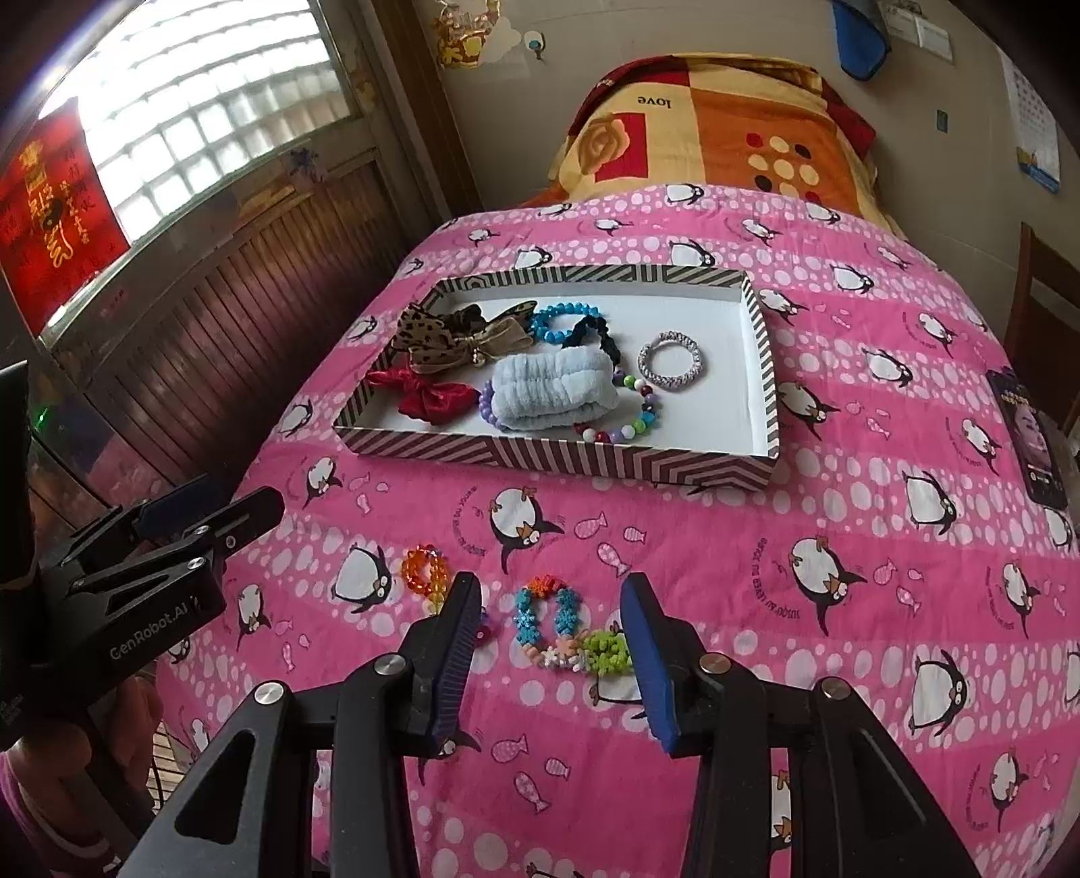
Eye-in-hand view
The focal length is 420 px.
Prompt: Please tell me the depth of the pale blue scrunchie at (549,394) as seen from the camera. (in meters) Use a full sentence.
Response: The pale blue scrunchie at (549,394) has a depth from the camera of 0.271 meters.

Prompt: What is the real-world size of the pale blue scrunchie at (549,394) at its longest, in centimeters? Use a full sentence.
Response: The overall length of the pale blue scrunchie at (549,394) works out to 8.1 centimeters.

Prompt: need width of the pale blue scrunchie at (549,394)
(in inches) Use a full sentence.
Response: The true width of the pale blue scrunchie at (549,394) is 2.1 inches.

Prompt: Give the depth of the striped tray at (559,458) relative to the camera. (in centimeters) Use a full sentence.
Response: The estimated depth of the striped tray at (559,458) from the camera is 26.2 centimeters.

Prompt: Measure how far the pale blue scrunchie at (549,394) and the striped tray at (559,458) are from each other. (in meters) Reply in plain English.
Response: Straight-line distance, the pale blue scrunchie at (549,394) to the striped tray at (559,458): 0.044 meters.

